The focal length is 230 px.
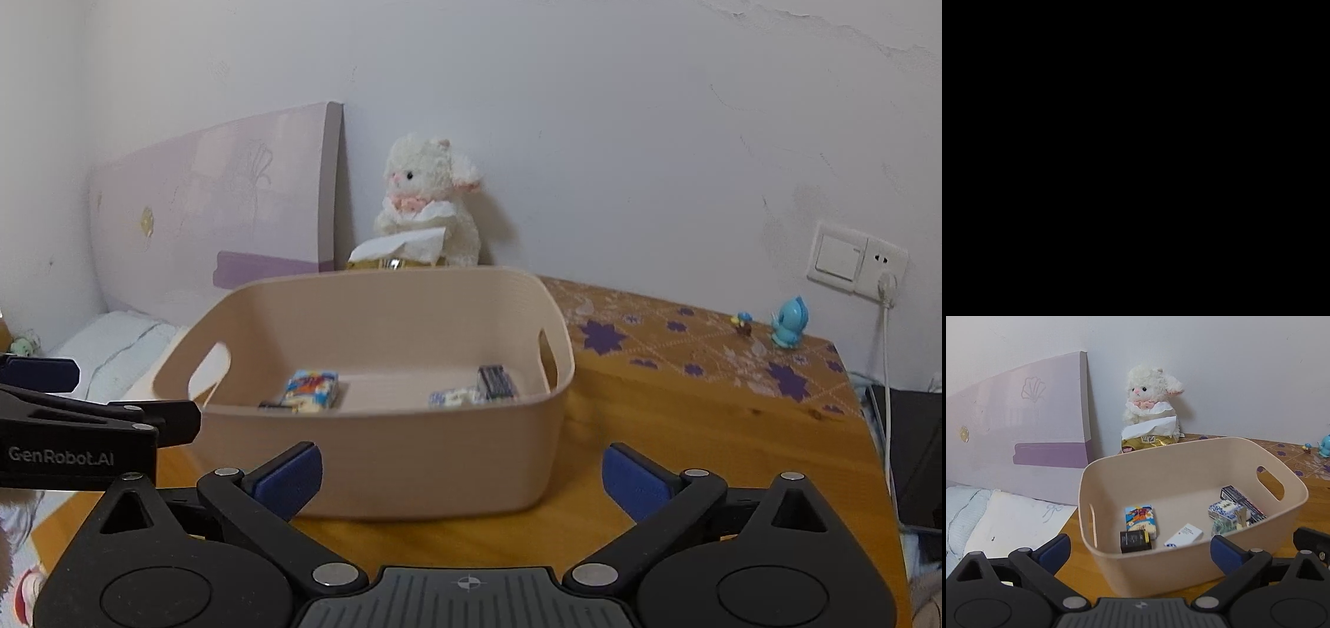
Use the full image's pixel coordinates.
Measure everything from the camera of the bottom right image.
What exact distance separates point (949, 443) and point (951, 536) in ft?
1.877

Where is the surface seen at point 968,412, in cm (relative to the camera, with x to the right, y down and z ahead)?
(-84.0, -30.7, 85.9)

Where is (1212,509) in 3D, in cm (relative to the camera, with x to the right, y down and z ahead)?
(12.7, 6.4, 36.8)

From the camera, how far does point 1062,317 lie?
1.961 ft

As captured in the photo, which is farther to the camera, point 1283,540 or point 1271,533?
point 1283,540

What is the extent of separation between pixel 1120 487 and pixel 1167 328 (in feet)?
1.567

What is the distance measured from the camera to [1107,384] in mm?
695

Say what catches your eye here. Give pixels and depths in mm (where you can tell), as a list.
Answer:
- black box (1135, 540): 321 mm
- white box (1184, 534): 340 mm
- lilac headboard (1020, 436): 794 mm
- beige bin (1171, 567): 215 mm
- dark long box (1244, 501)
- gold tissue pack (1149, 438): 525 mm

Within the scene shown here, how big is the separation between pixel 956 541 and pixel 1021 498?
43.6 centimetres

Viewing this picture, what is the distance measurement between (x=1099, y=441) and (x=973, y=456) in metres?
0.729

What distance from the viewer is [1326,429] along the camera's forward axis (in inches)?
20.85

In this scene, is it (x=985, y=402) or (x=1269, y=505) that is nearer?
(x=1269, y=505)

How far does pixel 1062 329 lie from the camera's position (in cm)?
62.1

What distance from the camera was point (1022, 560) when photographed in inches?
3.25

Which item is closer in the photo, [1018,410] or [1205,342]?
[1205,342]

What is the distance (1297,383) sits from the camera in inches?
19.74

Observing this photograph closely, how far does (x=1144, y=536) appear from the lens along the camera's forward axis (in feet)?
1.070

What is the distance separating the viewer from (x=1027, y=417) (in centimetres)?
75.2
